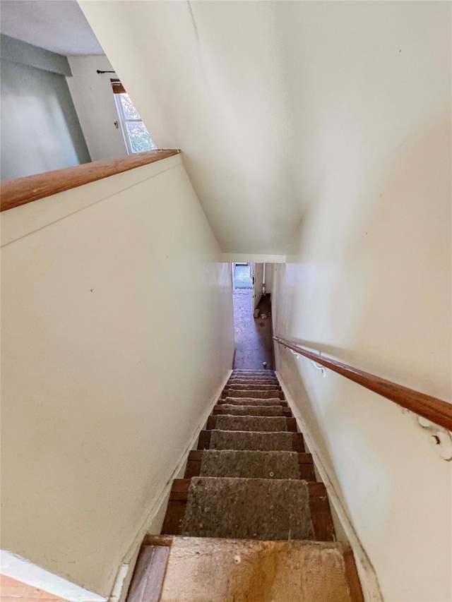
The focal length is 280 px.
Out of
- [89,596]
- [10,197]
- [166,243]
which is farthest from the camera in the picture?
[166,243]

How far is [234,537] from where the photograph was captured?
4.06 feet

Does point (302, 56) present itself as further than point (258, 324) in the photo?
No

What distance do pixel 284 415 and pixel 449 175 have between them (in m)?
2.31

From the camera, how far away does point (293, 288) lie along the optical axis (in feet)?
9.23

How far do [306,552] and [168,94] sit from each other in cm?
197

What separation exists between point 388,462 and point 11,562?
0.92 metres

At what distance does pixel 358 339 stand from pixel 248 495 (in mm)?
937

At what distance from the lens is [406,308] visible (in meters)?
0.71

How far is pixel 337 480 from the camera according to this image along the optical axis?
1.23 meters

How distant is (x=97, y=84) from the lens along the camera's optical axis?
2250mm

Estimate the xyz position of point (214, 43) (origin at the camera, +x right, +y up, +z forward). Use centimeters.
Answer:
(-4, 94, 102)

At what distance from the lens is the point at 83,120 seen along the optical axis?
2381 mm

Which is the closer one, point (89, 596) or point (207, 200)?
point (89, 596)

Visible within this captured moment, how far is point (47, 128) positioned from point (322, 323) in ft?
7.67

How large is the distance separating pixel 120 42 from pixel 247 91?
519mm

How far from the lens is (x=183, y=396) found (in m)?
1.67

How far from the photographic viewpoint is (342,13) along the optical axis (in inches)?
31.2

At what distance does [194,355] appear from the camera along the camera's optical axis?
2.01 metres

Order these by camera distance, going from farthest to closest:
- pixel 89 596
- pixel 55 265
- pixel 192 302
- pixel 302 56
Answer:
pixel 192 302 > pixel 302 56 > pixel 89 596 > pixel 55 265

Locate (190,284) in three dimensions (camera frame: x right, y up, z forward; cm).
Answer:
(-24, 11, 190)

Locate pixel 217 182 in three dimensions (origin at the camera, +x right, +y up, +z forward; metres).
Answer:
(-0.06, 0.80, 1.90)

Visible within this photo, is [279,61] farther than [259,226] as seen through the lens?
No
